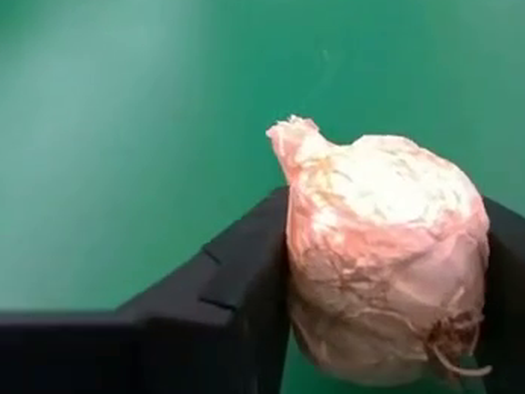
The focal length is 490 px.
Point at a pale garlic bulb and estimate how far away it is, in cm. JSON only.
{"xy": [386, 212], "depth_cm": 8.0}
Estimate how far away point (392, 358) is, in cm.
8.1
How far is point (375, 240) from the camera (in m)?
0.078
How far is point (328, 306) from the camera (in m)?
0.080
